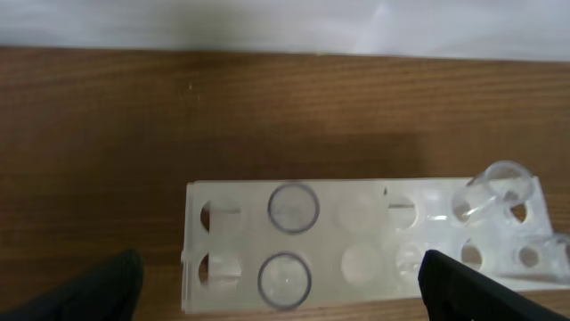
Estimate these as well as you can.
Q1. Determine whether the rack at (338, 240) is positioned to the right of the gripper in the frame. Return a boolean.
A1. true

Q2. How far forward must the end effector still travel before its fingertips come level with the rack at (338, 240)? Report lengths in mm.
A2. ~35 millimeters

